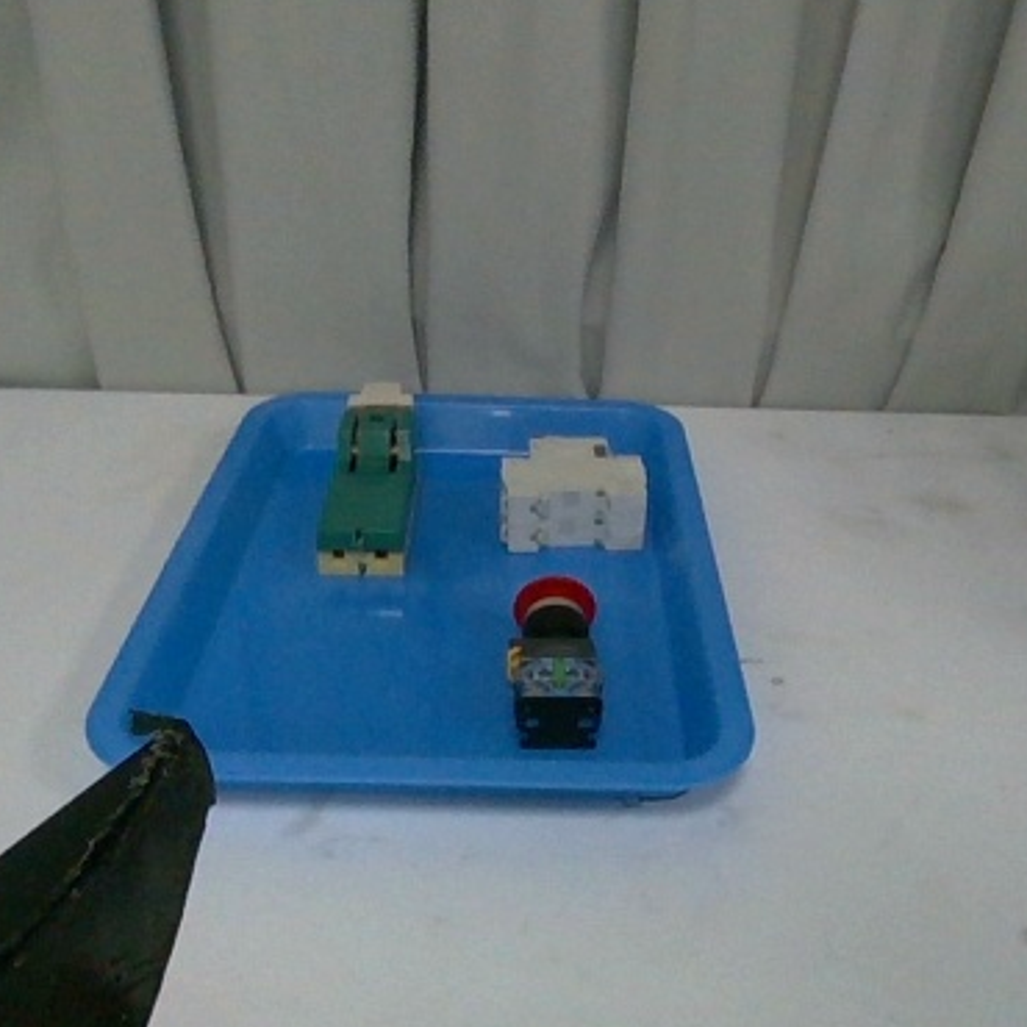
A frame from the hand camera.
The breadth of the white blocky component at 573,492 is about 0.07m.
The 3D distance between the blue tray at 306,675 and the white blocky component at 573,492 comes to 0.16m.
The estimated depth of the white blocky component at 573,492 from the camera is 0.57m.
